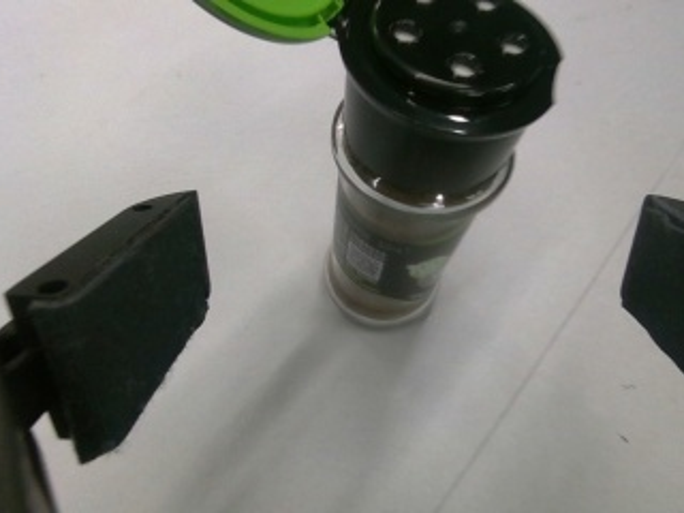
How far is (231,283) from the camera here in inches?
6.64

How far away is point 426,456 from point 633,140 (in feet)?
0.596

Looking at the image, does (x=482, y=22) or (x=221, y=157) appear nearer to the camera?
(x=482, y=22)

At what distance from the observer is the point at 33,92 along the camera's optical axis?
205 millimetres

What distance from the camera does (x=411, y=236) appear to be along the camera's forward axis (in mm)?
109

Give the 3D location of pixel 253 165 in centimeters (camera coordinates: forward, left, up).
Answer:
(19.4, 3.6, 3.7)

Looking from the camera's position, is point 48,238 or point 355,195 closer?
point 355,195

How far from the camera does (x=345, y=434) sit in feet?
0.480

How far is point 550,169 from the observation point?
202 millimetres

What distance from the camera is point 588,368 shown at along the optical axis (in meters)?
0.159

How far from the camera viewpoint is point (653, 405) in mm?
154

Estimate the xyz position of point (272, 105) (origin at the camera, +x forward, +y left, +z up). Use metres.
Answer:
(0.210, 0.030, 0.067)

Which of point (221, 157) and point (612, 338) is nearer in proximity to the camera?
point (612, 338)

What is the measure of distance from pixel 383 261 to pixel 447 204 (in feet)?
0.095

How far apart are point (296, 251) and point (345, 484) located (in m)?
0.081

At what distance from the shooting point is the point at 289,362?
156 mm
